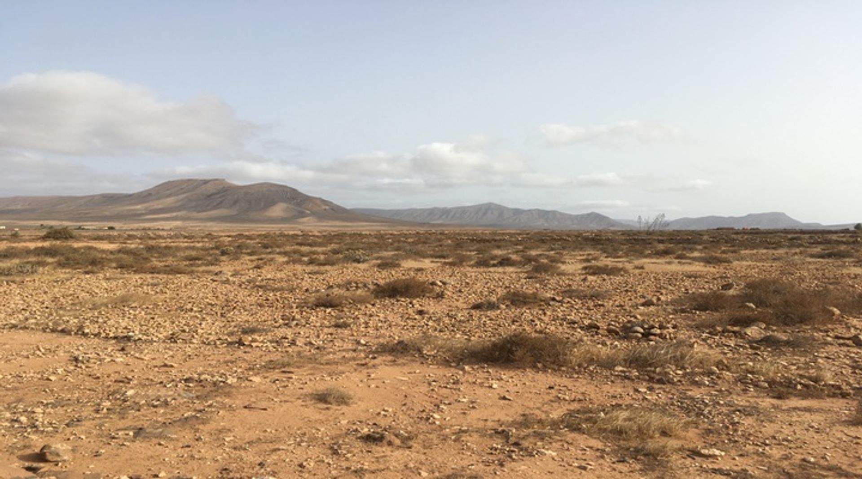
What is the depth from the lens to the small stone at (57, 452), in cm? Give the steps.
Edge pixels: (38, 453), (71, 453)
Real size parallel to the image plane: about 29.4 cm
Size in the image = 71 - 38 = 33 px
Focal length: about 520 px
Depth = focal length * real size / size in the image = 520 * 29.4 / 33 = 463.3 cm
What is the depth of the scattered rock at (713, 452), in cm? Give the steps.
Edge pixels: (698, 452), (725, 453)
Real size parallel to the image plane: about 25.3 cm
Size in the image = sqrt((725 - 698)^2 + (453 - 452)^2) = 27 px
Depth = focal length * real size / size in the image = 520 * 25.3 / 27 = 487.3 cm
